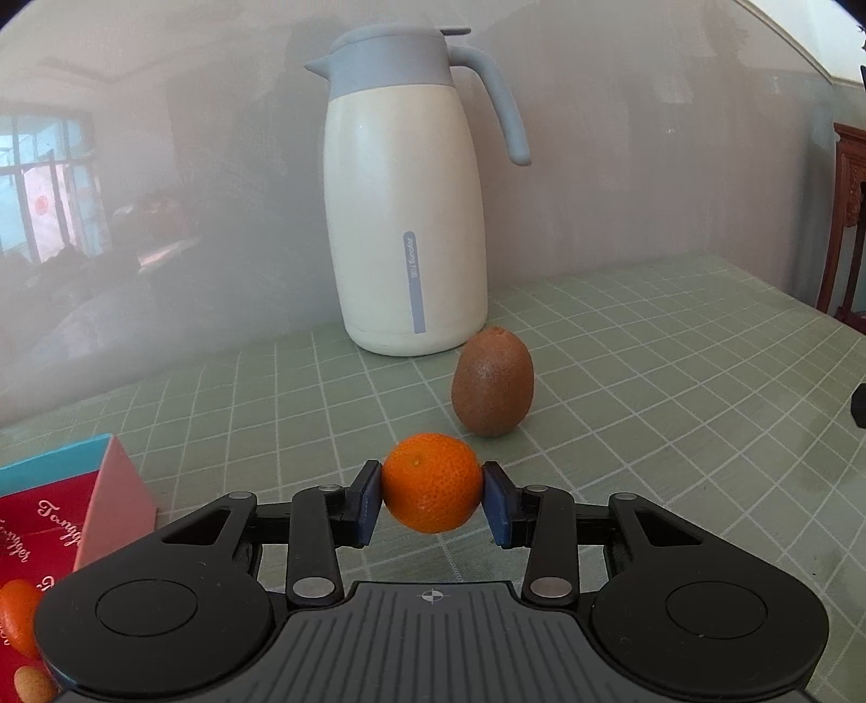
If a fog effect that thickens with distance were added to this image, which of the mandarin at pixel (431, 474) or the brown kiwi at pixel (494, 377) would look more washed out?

the brown kiwi

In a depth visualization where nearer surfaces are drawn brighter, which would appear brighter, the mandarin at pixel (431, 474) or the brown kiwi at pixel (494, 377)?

the mandarin

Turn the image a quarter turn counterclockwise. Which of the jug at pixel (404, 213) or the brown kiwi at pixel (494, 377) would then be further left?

the jug

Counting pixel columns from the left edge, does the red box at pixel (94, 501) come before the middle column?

yes

